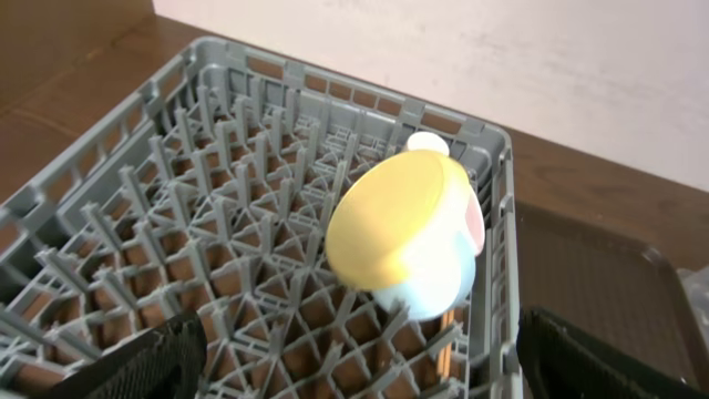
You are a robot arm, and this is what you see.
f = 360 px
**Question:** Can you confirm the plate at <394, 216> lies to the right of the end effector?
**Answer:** Yes

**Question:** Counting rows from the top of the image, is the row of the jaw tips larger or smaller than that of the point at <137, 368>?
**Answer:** Smaller

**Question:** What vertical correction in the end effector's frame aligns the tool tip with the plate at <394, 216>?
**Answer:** Down: 10.4 cm

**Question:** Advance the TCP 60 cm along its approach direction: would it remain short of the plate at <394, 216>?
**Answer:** No

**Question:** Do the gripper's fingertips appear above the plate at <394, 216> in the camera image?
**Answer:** No

